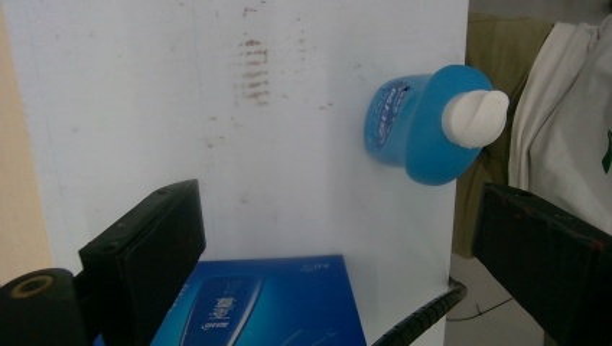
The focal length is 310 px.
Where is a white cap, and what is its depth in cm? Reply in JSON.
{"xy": [475, 111], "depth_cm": 17.3}
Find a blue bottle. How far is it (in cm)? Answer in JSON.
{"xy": [436, 113], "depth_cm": 19.7}
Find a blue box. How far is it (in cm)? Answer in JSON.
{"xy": [251, 302], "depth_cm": 30.6}
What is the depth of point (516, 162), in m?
0.47
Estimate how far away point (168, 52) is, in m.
0.35
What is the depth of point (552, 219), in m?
0.07
